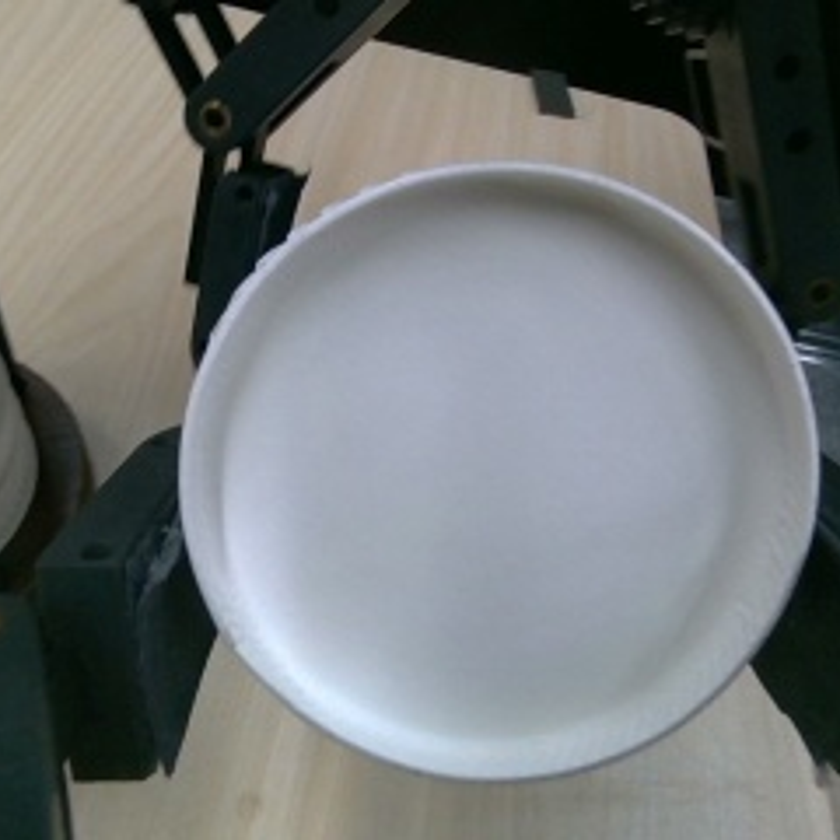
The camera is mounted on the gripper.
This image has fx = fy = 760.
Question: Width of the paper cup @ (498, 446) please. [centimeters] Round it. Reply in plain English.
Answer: The span of the paper cup @ (498, 446) from edge to edge is 6 cm.

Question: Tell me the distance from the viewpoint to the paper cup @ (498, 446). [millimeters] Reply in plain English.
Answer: The z-distance from the camera to the paper cup @ (498, 446) is 72 mm.

